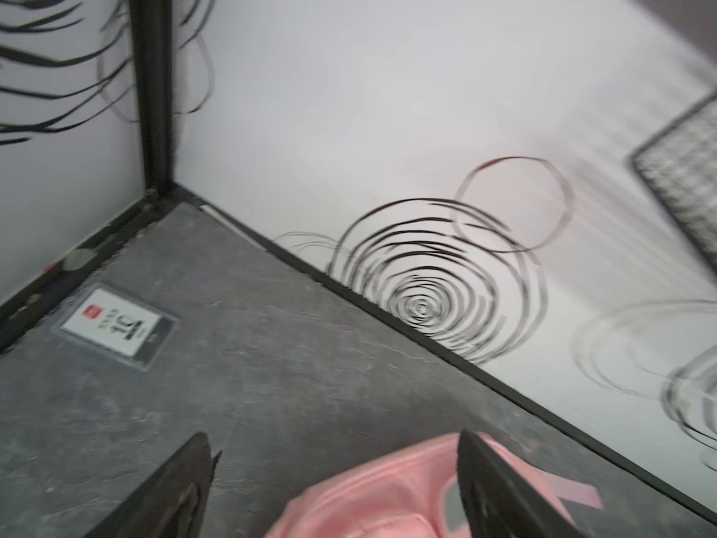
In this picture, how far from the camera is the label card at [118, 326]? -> It's about 27.9 centimetres away.
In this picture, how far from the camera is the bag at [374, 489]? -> It's about 26.5 centimetres away.
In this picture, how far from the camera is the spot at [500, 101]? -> It's about 30.1 centimetres away.
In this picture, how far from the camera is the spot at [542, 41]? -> It's about 26.7 centimetres away.
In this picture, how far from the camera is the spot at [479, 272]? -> It's about 42.8 centimetres away.
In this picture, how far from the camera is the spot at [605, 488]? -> It's about 49.2 centimetres away.
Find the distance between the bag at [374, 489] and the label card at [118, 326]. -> It's about 28.3 centimetres.
